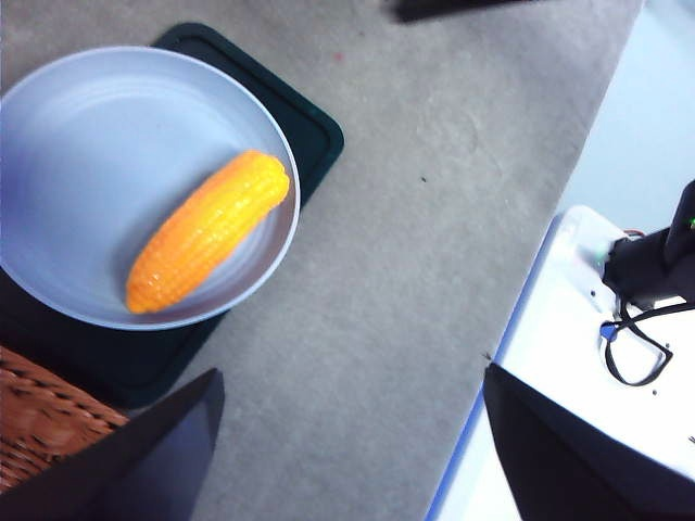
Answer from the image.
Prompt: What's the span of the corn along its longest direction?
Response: 5.5 inches

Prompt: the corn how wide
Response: 1.7 inches

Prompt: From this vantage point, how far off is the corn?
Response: 12.5 inches

